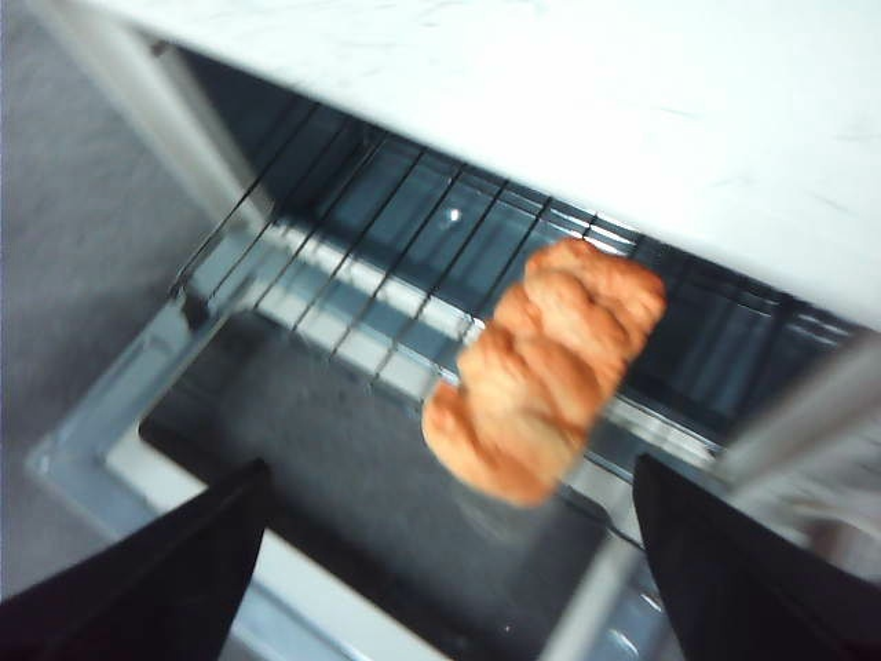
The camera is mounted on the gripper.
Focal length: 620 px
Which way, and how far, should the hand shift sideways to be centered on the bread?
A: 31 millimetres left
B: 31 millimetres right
B
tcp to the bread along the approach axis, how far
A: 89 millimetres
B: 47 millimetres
A
